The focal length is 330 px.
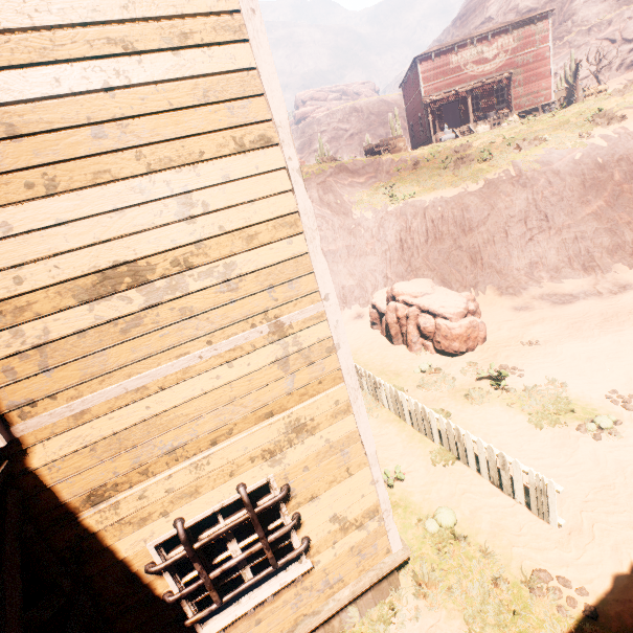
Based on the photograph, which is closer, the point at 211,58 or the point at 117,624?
the point at 211,58

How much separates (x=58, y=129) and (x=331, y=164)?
24.2 meters

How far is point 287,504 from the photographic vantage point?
4075 mm

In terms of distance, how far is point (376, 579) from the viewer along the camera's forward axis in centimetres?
484

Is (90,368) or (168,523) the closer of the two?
(90,368)

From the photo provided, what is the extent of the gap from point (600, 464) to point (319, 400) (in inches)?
246

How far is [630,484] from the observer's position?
6.00 metres

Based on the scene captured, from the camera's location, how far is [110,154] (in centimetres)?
269

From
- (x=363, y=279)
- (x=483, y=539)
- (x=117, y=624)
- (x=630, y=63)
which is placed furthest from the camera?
(x=630, y=63)

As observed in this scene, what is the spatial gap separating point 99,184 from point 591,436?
940 centimetres

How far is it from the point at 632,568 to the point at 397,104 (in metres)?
65.9

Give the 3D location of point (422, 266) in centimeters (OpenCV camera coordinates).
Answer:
(524, -251, 1666)

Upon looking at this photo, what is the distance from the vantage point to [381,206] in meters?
19.4

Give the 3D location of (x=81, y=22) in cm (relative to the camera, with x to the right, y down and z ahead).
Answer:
(-175, -218, 244)

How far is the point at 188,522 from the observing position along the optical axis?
355 cm

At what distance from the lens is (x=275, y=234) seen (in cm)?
336

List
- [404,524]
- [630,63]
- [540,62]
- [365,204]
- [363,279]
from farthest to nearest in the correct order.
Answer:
[630,63]
[540,62]
[365,204]
[363,279]
[404,524]

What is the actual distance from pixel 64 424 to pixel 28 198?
74.4 inches

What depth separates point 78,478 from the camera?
10.1 feet

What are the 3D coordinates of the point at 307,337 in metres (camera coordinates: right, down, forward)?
(-0.11, 0.23, 3.74)

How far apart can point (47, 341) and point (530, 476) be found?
702 cm

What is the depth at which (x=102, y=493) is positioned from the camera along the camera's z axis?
10.4ft

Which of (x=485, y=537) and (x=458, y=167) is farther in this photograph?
(x=458, y=167)
